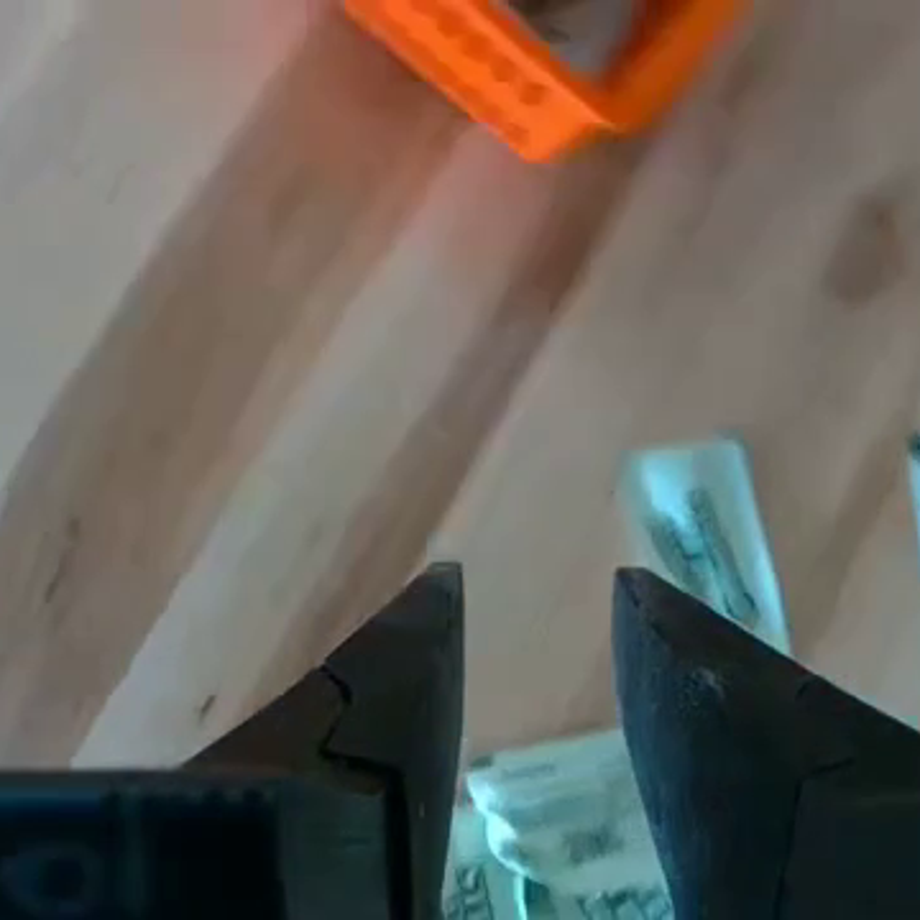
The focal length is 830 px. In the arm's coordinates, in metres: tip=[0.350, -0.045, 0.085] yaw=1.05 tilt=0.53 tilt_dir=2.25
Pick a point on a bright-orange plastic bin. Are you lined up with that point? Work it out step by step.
Bright-orange plastic bin: at (463, 42)
Where the gripper would land: (441, 604)
Offset right in the picture ≈ -0.003 m
Offset up in the picture ≈ 0.111 m
Picture right, in the arm's axes = (cos(yaw), sin(yaw)) = (cos(1.05), sin(1.05)) = (0.498, 0.867)
Picture up, in the arm's axes = (-sin(yaw), cos(yaw)) = (-0.867, 0.498)
Move = offset right × picture right + offset up × picture up = -0.003 × (0.498, 0.867) + 0.111 × (-0.867, 0.498) = (-0.098, 0.053) m
Goal = tip + move = (0.350, -0.045) + (-0.098, 0.053) = (0.252, 0.008) m
Length of the move = √((-0.098)² + 0.053²) = 0.111 m
Lined up (within 0.02 m)? 0.111 ≥ 0.02, so no
